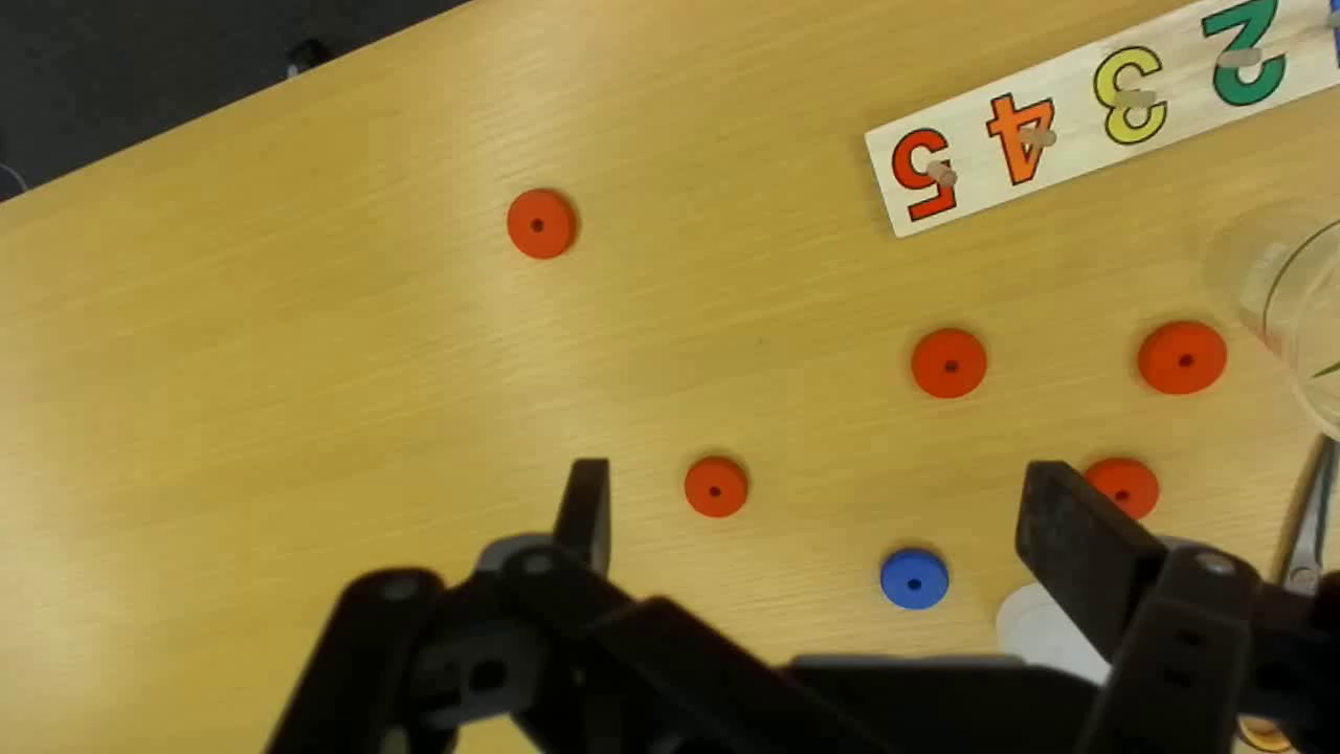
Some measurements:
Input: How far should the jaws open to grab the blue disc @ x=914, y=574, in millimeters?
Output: Around 38 mm.
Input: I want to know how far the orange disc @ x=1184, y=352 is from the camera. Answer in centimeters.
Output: Around 37.6 cm.
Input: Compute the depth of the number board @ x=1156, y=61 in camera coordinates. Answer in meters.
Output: Around 0.334 m.
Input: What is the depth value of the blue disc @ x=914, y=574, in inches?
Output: Around 17.7 in.
